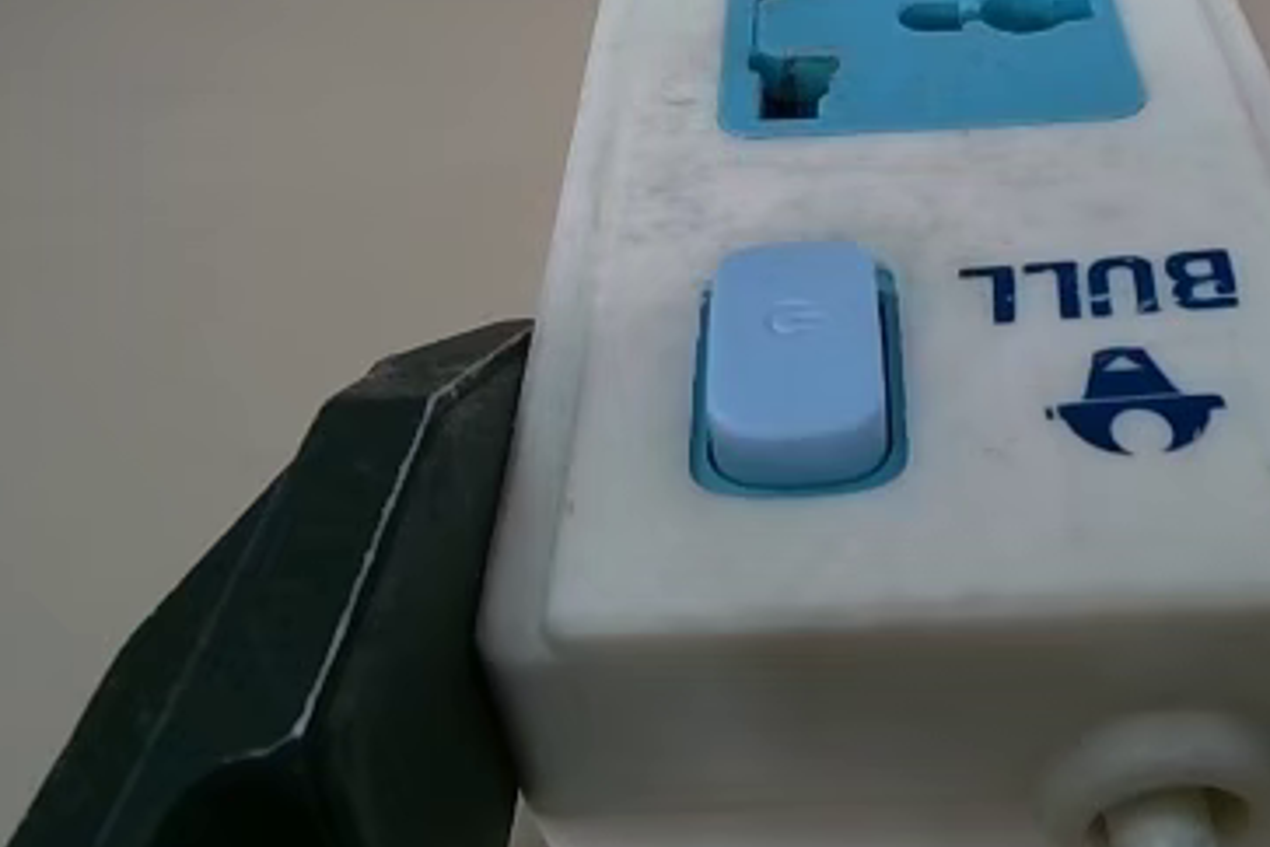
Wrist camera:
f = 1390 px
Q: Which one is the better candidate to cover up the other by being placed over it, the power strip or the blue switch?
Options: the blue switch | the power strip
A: the power strip
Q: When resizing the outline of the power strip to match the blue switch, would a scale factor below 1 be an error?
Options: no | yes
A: no
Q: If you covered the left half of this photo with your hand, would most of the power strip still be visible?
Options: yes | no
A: yes
